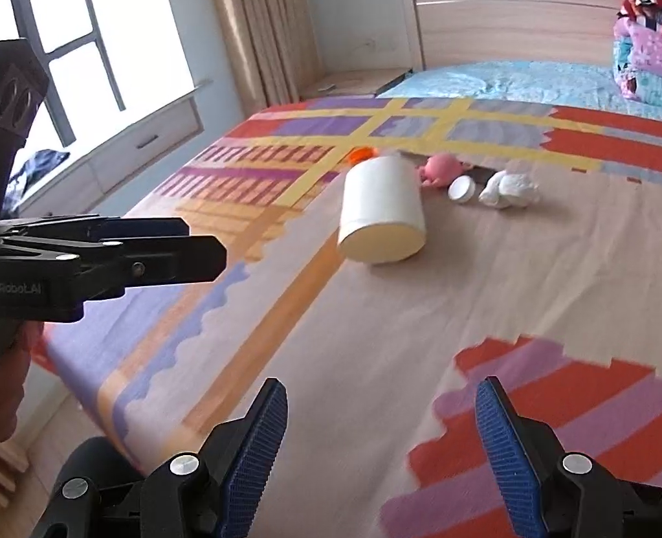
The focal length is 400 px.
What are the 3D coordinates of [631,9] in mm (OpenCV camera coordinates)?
(988, -947, 860)

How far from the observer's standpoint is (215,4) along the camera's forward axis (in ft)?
4.896

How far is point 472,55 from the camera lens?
1693 millimetres

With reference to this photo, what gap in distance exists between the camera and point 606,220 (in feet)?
0.750

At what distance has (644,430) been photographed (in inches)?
4.87

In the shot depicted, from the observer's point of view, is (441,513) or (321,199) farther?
(321,199)

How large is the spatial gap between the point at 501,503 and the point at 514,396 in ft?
0.171

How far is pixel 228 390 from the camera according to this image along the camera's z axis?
0.705ft

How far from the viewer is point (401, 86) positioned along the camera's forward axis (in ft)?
5.336

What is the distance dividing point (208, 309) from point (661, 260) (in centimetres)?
30.9

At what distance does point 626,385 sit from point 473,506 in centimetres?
9.4

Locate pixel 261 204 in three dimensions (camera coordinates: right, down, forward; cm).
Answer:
(-6.6, -6.1, 36.7)

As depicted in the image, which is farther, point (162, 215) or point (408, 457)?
point (162, 215)

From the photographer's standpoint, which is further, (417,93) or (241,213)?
(417,93)

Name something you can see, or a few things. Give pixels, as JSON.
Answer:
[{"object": "window", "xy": [1, 32]}]

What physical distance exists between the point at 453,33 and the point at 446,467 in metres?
2.058

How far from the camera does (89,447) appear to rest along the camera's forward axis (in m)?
0.407

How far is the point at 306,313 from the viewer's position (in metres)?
0.244
